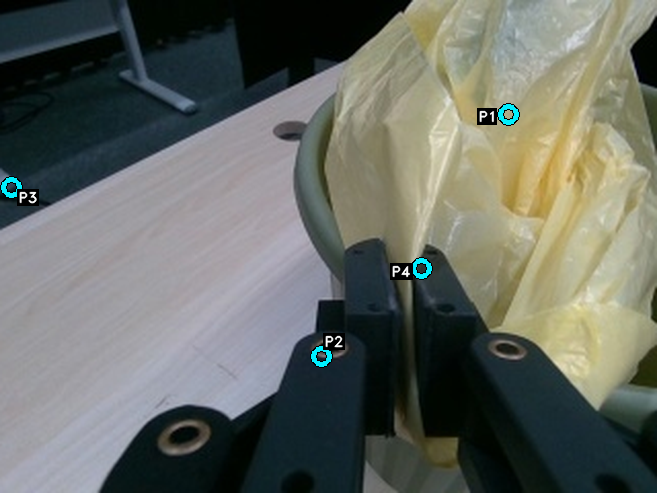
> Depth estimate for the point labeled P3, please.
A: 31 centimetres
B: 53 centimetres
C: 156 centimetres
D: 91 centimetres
C: 156 centimetres
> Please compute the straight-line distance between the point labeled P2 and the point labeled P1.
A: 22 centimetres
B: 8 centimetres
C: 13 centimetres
C: 13 centimetres
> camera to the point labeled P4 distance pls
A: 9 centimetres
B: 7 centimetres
A: 9 centimetres
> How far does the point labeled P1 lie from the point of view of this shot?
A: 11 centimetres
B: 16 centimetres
B: 16 centimetres
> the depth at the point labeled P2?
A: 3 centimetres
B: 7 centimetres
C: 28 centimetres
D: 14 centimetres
B: 7 centimetres
